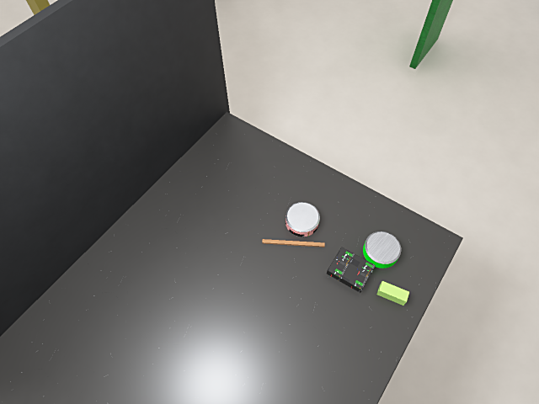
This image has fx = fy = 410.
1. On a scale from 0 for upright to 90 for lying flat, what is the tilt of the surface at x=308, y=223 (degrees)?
89°
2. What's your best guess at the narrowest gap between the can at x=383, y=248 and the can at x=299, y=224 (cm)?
12.0 cm
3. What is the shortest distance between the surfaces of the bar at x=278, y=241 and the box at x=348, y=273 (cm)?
3.7 cm
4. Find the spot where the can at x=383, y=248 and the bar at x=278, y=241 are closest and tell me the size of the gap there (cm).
9.3 cm
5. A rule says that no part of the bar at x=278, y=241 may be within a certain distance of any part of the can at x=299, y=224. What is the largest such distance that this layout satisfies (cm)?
1.3 cm
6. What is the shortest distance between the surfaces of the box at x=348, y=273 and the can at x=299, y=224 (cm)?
7.7 cm
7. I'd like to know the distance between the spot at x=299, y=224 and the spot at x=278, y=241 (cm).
6.8 cm
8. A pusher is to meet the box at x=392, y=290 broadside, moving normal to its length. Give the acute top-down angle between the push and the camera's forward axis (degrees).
25°
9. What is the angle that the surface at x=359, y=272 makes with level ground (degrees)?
0°
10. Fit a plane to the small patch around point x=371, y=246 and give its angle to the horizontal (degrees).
1°
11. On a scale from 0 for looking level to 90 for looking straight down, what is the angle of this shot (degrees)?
59°
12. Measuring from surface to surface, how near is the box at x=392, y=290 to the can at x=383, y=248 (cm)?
4.1 cm
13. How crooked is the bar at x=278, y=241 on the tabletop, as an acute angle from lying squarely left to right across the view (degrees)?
4°
